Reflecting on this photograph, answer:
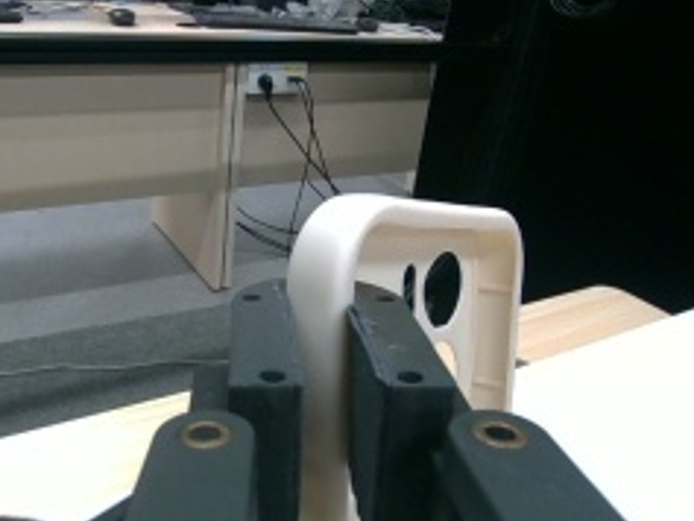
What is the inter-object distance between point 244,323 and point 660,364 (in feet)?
1.887

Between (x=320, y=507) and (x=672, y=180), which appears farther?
(x=672, y=180)

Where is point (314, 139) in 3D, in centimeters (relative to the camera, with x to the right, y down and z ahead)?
(-9.6, -33.6, 178.7)

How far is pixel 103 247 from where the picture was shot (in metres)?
2.044

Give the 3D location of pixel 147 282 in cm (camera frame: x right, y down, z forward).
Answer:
(-61.0, 6.7, 188.0)

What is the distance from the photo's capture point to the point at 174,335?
1655 millimetres

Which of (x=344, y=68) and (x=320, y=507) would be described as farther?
(x=344, y=68)

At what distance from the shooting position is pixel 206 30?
1339 millimetres

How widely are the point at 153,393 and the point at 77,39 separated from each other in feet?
2.590

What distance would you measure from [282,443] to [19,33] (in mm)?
1161

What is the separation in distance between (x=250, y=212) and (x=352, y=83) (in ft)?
2.150

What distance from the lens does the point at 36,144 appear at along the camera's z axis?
1.425m

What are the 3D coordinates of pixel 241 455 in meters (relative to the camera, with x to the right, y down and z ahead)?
(-0.011, 0.021, 0.065)

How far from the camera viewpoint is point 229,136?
1669mm

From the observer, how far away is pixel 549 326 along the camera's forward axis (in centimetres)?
65.9

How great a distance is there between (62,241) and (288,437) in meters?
2.171

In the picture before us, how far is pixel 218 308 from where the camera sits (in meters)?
1.806

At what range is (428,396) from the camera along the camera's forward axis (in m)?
0.078

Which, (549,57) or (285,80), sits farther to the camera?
(285,80)

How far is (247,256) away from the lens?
2074 millimetres

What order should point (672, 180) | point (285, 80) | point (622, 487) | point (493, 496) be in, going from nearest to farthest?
point (493, 496) < point (622, 487) < point (672, 180) < point (285, 80)

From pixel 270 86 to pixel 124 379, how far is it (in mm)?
827

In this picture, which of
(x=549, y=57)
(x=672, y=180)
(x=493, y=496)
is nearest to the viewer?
(x=493, y=496)
